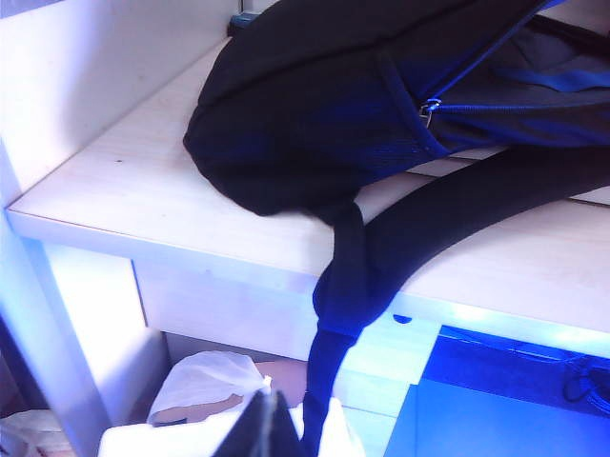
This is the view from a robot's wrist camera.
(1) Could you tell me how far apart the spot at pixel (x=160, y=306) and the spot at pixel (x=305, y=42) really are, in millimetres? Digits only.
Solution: 441
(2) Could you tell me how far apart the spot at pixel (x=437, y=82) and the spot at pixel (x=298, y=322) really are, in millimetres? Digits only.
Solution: 388
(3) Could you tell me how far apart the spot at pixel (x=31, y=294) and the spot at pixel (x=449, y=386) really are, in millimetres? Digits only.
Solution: 960
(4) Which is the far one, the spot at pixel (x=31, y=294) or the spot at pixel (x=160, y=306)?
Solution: spot at pixel (x=160, y=306)
